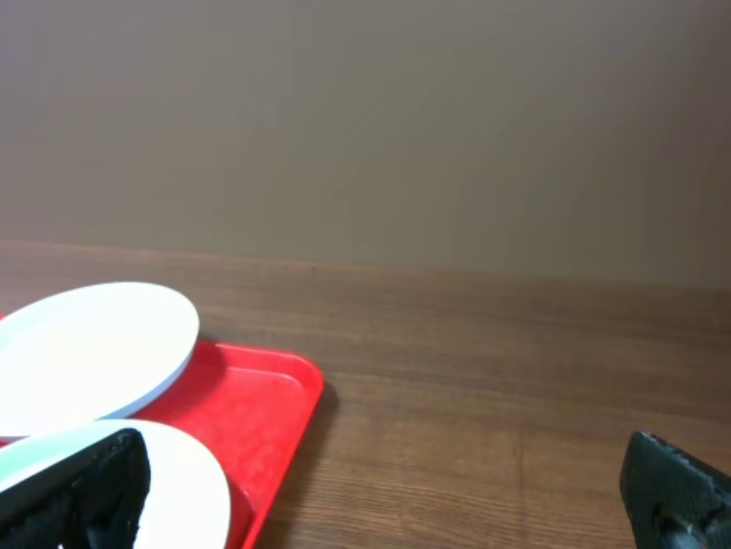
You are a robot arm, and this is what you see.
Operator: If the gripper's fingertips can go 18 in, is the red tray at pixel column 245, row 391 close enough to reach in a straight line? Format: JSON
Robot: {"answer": true}
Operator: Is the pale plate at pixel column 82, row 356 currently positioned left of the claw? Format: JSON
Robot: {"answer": true}
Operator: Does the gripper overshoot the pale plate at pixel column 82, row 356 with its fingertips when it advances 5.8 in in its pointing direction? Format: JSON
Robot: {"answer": false}
